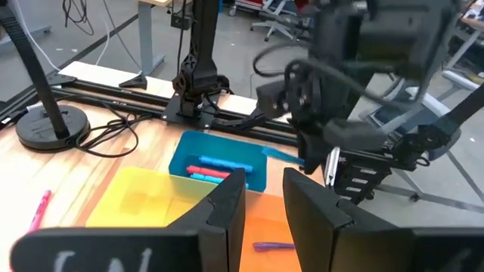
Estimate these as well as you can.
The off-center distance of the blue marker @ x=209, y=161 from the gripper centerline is 88 mm left.
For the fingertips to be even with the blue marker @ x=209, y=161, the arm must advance 391 mm.
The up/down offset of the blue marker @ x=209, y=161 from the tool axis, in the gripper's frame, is 175 mm down.
